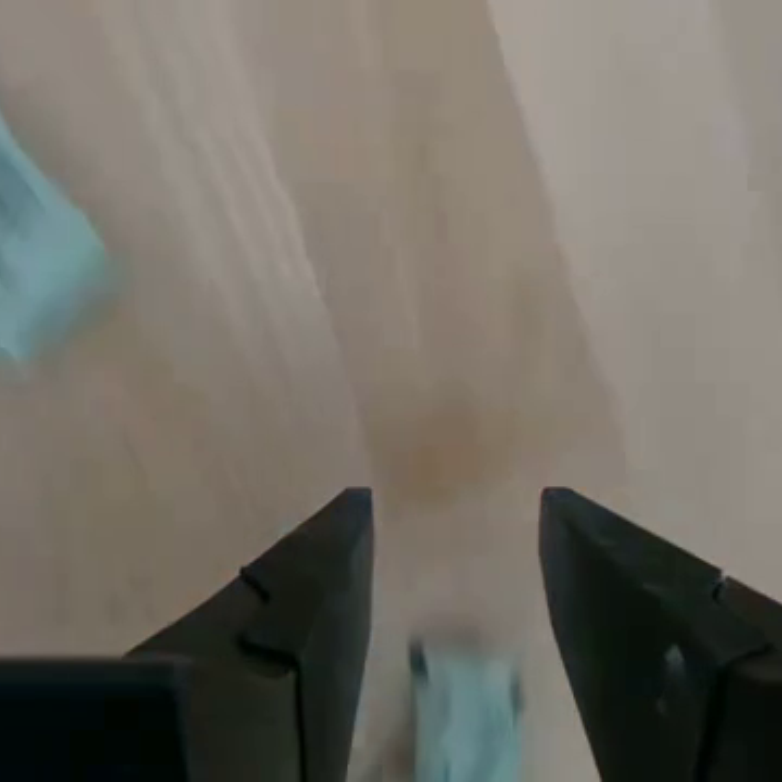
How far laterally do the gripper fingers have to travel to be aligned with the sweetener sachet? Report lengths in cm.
0.4 centimeters to the right, roughly.
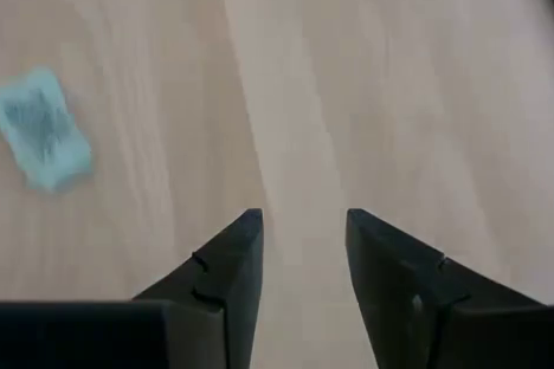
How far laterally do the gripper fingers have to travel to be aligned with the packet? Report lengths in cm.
11.4 centimeters to the left, roughly.
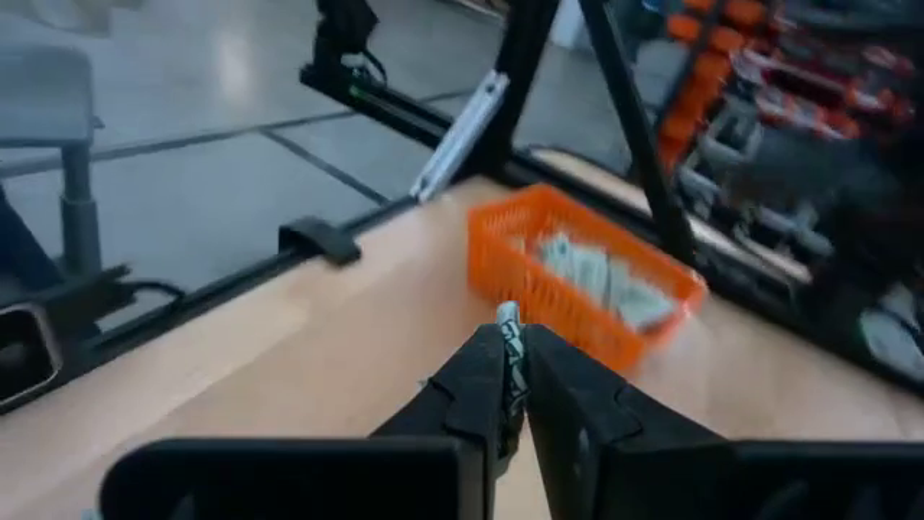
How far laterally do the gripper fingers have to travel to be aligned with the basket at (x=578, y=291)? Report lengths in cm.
5.9 centimeters to the right, roughly.
